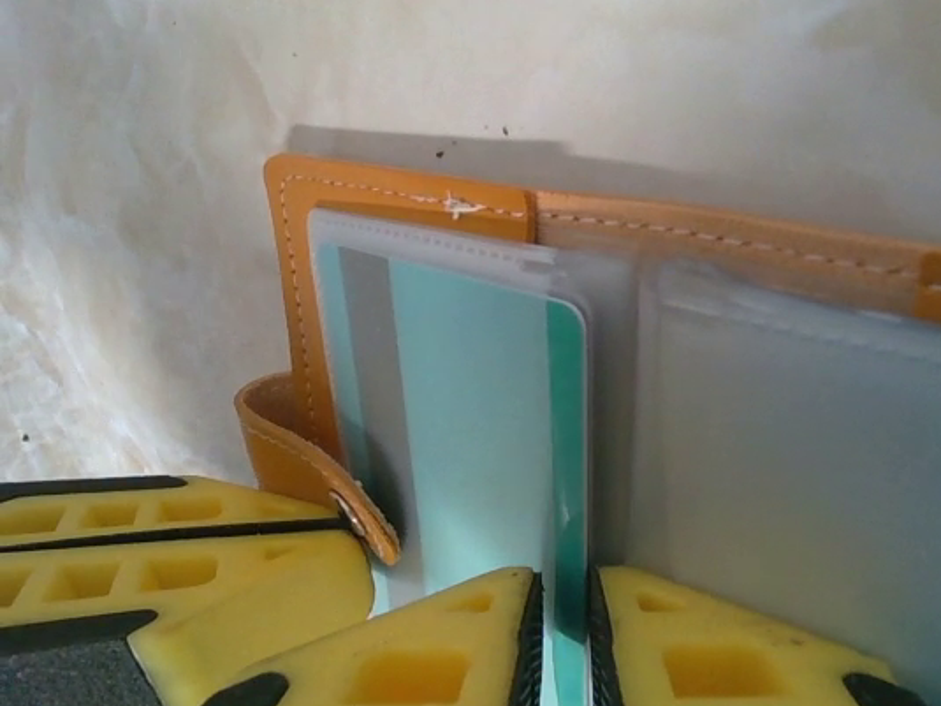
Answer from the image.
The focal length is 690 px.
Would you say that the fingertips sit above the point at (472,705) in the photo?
Yes.

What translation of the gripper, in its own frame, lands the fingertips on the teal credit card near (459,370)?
Looks like 15 mm to the left, 27 mm up and 16 mm forward.

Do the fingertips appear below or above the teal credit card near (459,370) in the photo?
The fingertips appear below the teal credit card near (459,370) in the photo.

